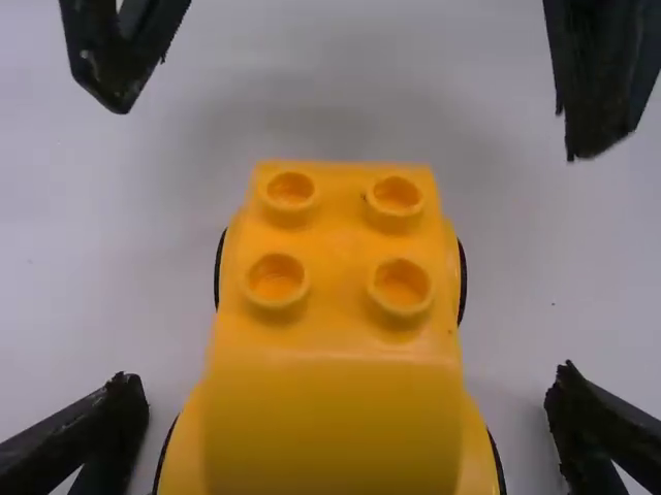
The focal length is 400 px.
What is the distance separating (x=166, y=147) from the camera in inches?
6.33

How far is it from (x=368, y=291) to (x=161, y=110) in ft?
0.498

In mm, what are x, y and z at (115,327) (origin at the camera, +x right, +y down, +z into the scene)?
(-64, 22, 114)

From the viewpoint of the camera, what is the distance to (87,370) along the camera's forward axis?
0.106 meters

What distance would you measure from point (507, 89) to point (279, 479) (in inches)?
7.77

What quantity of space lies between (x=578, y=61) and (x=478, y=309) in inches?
2.72

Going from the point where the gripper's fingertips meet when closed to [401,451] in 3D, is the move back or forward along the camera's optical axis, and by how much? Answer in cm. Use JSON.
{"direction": "back", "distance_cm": 3.4}

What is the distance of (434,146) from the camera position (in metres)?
0.166

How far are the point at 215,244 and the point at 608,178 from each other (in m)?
0.152

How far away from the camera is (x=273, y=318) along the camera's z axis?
0.065 m

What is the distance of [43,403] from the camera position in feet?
0.331

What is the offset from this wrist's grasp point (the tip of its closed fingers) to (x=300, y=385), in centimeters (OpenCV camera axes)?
(-0.6, -1.4, -3.4)

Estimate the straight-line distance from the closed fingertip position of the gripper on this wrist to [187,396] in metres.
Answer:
0.041

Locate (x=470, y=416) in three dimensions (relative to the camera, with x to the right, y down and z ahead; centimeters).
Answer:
(2.6, 3.3, 7.9)

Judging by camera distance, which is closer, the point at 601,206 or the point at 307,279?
the point at 307,279

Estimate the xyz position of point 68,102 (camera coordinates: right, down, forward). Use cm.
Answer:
(-12.0, -6.6, 17.7)

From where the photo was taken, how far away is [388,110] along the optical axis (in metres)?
0.180

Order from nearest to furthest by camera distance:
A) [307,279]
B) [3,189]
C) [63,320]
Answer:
1. [307,279]
2. [63,320]
3. [3,189]

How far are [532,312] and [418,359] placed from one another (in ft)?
0.240

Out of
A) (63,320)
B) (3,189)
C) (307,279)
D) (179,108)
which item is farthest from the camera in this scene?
(179,108)

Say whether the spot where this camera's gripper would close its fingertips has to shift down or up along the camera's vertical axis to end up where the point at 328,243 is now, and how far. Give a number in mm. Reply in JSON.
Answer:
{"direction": "up", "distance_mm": 36}

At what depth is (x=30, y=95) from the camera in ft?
0.590

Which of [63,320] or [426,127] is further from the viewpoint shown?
[426,127]

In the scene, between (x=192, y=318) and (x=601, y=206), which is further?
(x=601, y=206)

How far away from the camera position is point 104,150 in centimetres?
15.9

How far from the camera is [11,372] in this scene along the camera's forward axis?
0.345 feet

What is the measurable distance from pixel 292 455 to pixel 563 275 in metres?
0.108
